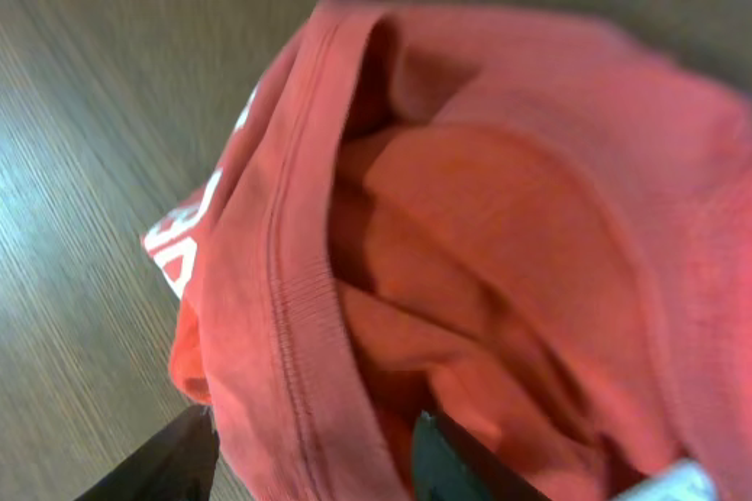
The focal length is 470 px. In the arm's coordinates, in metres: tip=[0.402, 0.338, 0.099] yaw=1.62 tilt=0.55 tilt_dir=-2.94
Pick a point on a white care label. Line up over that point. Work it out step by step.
White care label: pixel (678, 497)
Where the gripper would land: (315, 420)
Gap right in the image: about 0.093 m
Gap up in the image: about -0.024 m
Image right, in the arm's axes = (cos(yaw), sin(yaw)) = (cos(1.62), sin(1.62)) = (-0.049, 0.999)
Image up, in the arm's axes = (-sin(yaw), cos(yaw)) = (-0.999, -0.049)
Move = gap right * image right + gap up * image up = 0.093 * (-0.049, 0.999) + (-0.024) * (-0.999, -0.049) = (0.019, 0.094) m
New position = tip + move = (0.402, 0.338) + (0.019, 0.094) = (0.421, 0.432) m
Distance to move = sqrt(0.019^2 + 0.094^2) = 0.096 m
Lined up already (within 0.02 m)? 0.096 >= 0.02, so no
